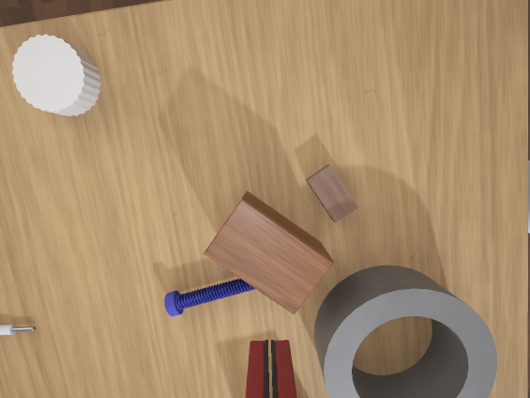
Question: Find the gripper displacement, left-right and up-down in the camera view, that aligns it with the cap. [metres]
Answer: Correction is 0.140 m to the left and 0.120 m up.

Question: how far is the hand from the block @ (331, 193) at the finger tips
[metres]
Answer: The block @ (331, 193) is 0.150 m away.

Question: From the fingertips, how far forward (along the gripper axis) is the cap? [metres]
Answer: 0.129 m from the fingertips.

